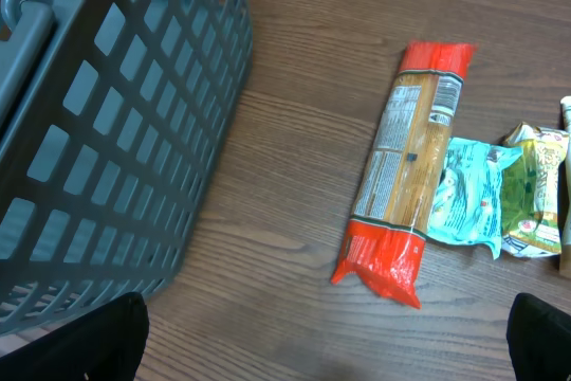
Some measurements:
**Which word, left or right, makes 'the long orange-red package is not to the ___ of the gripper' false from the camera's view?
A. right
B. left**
A

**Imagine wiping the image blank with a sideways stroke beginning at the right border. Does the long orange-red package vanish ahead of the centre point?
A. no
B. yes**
B

